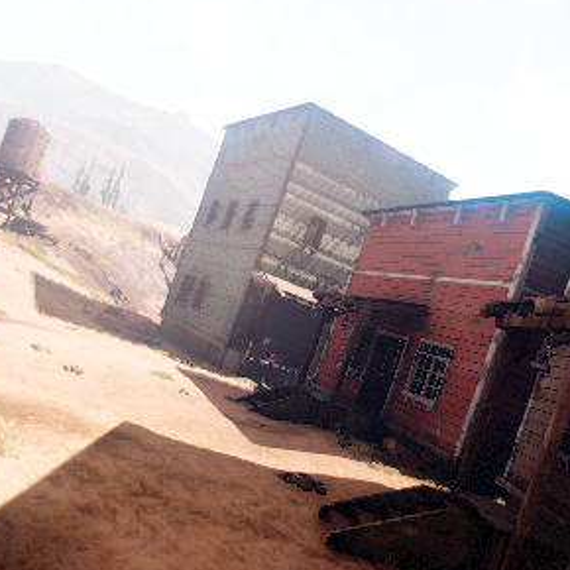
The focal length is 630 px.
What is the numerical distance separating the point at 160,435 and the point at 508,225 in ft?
32.1

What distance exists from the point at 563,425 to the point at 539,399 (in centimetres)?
519

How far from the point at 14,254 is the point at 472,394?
983 inches

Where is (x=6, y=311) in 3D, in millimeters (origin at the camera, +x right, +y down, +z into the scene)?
(-8807, 850, 19039)

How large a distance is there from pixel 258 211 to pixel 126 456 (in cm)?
1874

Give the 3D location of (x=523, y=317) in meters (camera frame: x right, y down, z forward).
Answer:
(3.14, 0.44, 8.75)

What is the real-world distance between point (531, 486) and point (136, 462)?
478cm

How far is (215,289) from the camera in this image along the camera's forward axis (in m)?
27.2

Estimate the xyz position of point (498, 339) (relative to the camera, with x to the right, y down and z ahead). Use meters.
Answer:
(4.62, 1.20, 14.38)

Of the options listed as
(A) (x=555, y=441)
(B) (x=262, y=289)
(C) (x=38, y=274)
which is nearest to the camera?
(A) (x=555, y=441)

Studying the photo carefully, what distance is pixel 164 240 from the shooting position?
59.3m

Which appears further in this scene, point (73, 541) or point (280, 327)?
point (280, 327)

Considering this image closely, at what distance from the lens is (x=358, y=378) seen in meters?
19.1

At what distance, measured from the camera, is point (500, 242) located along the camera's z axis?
15498 millimetres

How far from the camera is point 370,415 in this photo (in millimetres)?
16985

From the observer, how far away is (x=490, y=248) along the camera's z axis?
1572cm

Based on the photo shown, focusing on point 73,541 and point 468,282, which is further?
point 468,282

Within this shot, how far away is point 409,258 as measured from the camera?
18895 mm

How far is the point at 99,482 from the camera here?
6900 mm

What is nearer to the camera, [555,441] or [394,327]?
[555,441]

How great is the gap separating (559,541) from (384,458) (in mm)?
6781

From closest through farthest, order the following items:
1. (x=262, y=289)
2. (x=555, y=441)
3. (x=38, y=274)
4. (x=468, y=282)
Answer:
(x=555, y=441) → (x=468, y=282) → (x=262, y=289) → (x=38, y=274)

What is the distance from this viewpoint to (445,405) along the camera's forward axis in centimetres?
1519
